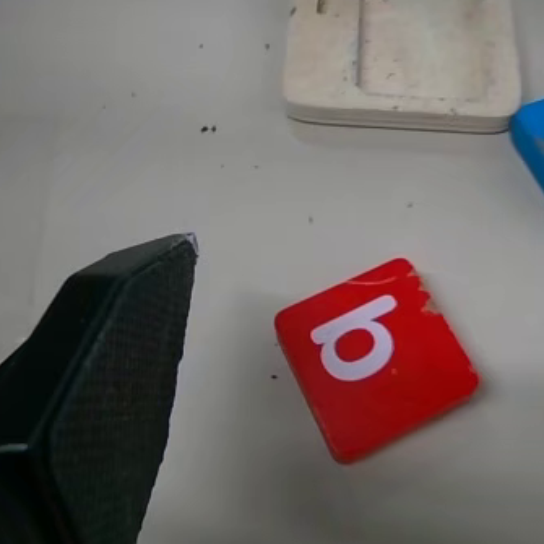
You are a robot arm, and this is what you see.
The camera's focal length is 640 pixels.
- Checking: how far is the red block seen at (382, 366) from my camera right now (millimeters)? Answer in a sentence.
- Seen from the camera, the red block seen at (382, 366) lies at a depth of 118 millimeters.
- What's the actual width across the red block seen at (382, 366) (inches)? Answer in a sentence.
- The red block seen at (382, 366) is roughly 1.2 inches across.
